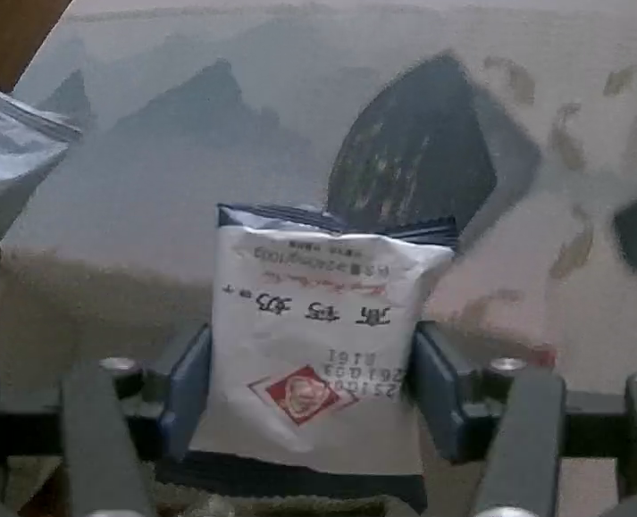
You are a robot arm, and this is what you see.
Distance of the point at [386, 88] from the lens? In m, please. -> 0.429m from the camera.
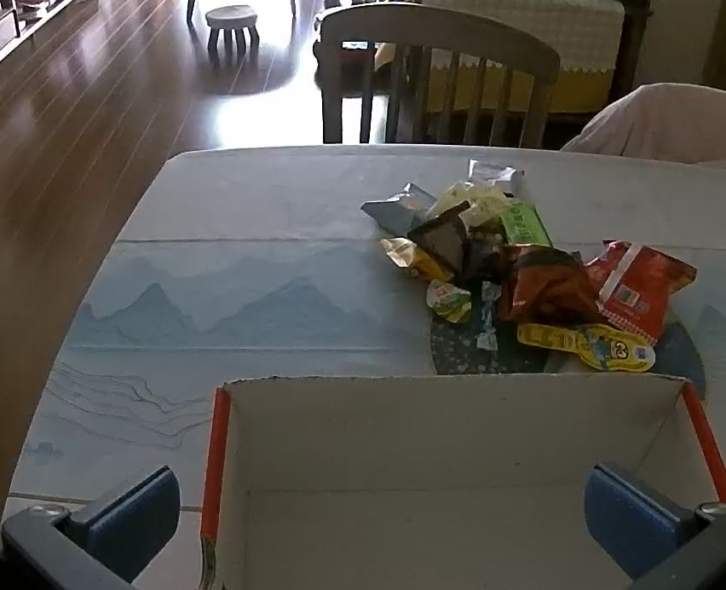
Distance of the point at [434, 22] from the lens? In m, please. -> 1.099m from the camera.
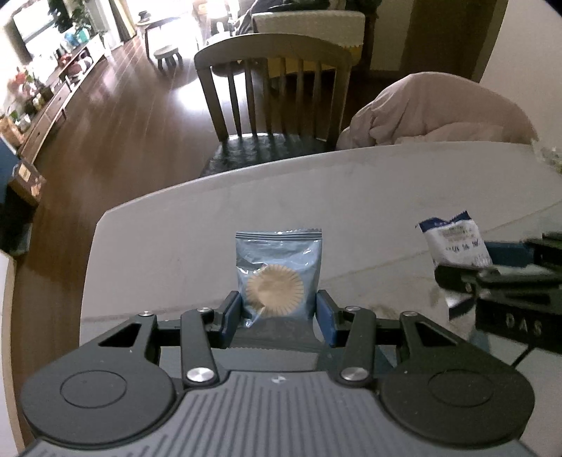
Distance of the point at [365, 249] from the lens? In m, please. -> 0.314m from the camera.
